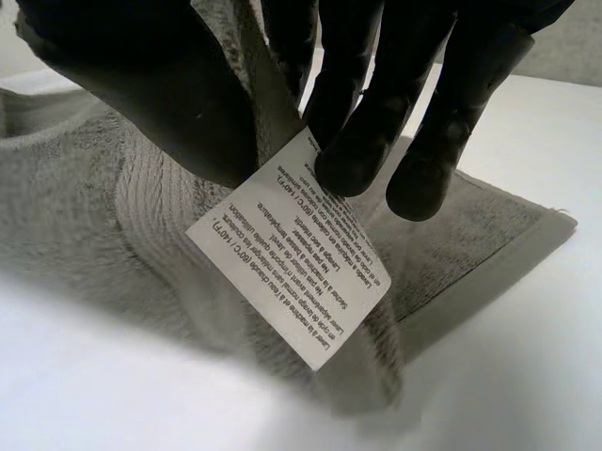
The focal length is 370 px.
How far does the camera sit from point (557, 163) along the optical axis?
0.40 m

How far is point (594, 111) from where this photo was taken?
482mm

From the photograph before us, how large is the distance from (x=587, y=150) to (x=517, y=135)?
0.07m

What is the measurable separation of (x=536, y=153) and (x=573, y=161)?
3.6cm

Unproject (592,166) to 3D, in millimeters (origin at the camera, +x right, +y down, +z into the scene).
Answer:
(317, -60, 395)

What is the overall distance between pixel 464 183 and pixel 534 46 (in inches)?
14.50

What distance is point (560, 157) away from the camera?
41.3cm

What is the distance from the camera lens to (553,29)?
21.48 inches

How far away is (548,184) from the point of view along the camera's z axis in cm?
37.7

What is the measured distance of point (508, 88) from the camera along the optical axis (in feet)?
1.83

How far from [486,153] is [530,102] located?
163 mm

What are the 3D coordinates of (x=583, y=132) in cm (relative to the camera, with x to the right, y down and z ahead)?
(34.8, -11.0, 44.7)

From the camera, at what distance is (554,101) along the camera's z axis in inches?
20.34

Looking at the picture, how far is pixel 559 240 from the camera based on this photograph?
310mm

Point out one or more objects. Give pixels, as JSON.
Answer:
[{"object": "white care label", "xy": [287, 248]}]
